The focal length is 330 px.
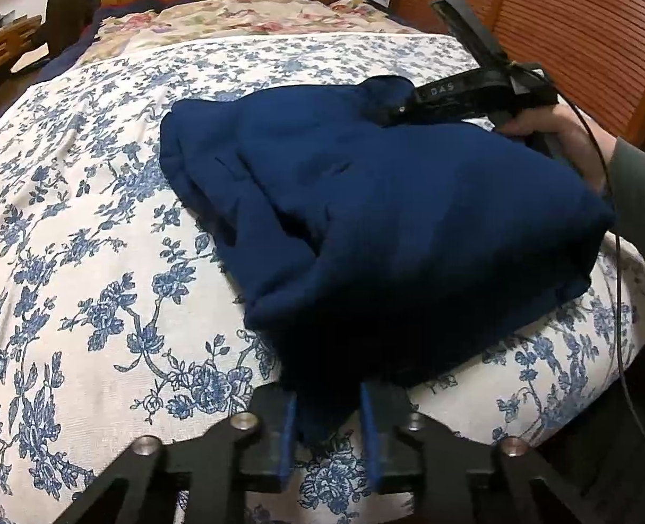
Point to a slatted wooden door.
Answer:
[576, 18]

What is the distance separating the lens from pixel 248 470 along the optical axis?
64mm

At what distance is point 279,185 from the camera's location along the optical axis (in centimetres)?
14.4

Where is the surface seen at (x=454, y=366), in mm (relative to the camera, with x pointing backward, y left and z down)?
(-139, -62, 48)

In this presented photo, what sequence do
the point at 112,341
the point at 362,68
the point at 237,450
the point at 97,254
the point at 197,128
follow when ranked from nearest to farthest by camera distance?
the point at 237,450 < the point at 112,341 < the point at 97,254 < the point at 197,128 < the point at 362,68

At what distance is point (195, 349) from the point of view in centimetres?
13.5

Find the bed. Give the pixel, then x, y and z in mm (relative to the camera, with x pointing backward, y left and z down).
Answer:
(71, 252), at (-175, 170, -9)

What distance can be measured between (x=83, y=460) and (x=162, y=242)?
14.3cm

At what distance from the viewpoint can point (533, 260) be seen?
5.20 inches

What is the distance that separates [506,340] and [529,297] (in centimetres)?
2.8

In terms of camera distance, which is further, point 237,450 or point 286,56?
point 286,56

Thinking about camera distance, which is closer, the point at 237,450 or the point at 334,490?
the point at 237,450

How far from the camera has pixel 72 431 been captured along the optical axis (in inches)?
3.72

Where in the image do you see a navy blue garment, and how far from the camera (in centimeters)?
[390, 220], 10.2 centimeters

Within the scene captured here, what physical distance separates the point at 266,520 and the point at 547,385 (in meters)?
0.16

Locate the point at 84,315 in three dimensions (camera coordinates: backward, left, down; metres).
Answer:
(-0.138, 0.125, 0.026)

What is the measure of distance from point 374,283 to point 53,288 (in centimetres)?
18.7

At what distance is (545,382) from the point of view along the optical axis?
0.483 feet

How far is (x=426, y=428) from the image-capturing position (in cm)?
7.3

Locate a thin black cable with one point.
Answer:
(619, 284)

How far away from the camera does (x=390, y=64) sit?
588 millimetres
